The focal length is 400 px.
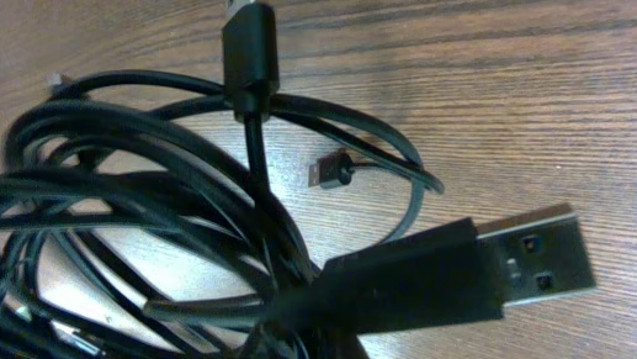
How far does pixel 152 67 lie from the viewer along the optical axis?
23.7cm

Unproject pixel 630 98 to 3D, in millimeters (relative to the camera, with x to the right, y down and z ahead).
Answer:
(95, -25, 122)

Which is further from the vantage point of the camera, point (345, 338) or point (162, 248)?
point (162, 248)

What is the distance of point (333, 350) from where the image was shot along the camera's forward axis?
0.067 m

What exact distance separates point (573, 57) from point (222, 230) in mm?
119

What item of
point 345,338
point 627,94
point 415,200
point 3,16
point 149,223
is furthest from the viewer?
point 3,16

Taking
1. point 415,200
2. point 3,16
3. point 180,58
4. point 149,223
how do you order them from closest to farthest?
point 149,223, point 415,200, point 180,58, point 3,16

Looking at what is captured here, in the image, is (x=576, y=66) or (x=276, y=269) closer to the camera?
(x=276, y=269)

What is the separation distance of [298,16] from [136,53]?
12.4 centimetres

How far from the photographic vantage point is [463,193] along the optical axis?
16.6cm

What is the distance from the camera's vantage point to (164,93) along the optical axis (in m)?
0.243

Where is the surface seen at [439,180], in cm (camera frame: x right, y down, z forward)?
(5.0, 0.0, 16.5)

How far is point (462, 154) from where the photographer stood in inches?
6.27

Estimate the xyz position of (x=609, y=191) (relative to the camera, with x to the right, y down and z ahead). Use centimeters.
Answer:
(10.0, 0.4, 13.7)

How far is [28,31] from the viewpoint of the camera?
29.5cm

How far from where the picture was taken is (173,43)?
8.61 inches

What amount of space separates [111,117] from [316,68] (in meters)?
0.100

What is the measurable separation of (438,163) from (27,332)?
5.95 inches

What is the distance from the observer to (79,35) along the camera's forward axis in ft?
0.861

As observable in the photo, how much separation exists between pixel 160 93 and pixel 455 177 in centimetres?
18.1

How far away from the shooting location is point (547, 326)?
17.4 centimetres

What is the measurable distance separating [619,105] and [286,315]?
4.74 inches

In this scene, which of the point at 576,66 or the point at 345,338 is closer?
the point at 345,338
